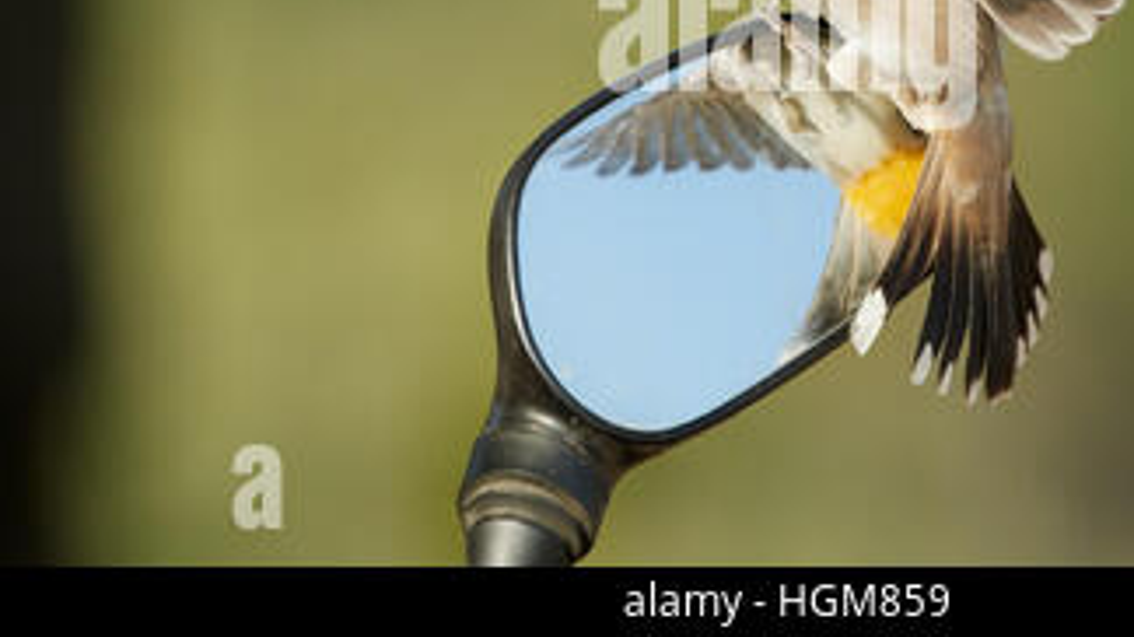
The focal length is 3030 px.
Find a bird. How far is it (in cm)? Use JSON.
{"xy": [932, 145], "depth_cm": 97.0}
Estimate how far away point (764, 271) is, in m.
0.933
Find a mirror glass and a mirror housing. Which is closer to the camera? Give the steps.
Mirror glass: at (666, 264), depth ≈ 93.3 cm
Mirror housing: at (537, 414), depth ≈ 79.1 cm
Compare the depths: 79.1 < 93.3
Closer to the camera: mirror housing
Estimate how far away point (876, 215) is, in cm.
96.0
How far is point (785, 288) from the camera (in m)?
0.930
